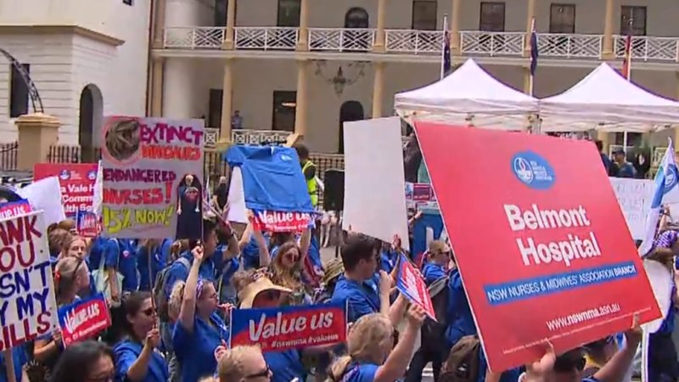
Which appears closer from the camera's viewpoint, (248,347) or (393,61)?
(248,347)

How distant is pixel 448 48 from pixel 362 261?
1634cm

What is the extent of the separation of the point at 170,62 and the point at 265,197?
25.3m

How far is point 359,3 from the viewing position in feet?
117

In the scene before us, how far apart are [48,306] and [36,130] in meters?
18.6

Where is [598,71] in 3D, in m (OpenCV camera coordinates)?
(4.14, -1.90, 16.39)

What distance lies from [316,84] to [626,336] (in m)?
31.7

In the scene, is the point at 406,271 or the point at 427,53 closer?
the point at 406,271

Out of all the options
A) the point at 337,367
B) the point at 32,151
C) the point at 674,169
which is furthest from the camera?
the point at 32,151

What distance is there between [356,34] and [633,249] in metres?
29.6

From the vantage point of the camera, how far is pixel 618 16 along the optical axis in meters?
34.6

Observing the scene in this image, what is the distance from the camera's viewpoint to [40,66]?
29.7 meters

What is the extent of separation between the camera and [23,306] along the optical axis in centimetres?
447

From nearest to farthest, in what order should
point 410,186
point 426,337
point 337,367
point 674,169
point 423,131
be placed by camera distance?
point 423,131, point 337,367, point 426,337, point 674,169, point 410,186

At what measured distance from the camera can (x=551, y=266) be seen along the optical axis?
388 centimetres

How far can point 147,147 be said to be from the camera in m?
7.73

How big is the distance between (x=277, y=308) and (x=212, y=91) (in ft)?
105

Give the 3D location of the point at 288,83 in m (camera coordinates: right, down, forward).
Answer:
(-1.76, -3.75, 35.88)

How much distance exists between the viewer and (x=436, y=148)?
3670 mm

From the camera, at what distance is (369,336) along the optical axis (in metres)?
4.48

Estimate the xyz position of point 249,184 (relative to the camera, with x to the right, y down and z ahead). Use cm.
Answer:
(-86, -6, 978)

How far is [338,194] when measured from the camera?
12.8 meters

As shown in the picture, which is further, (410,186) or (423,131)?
(410,186)
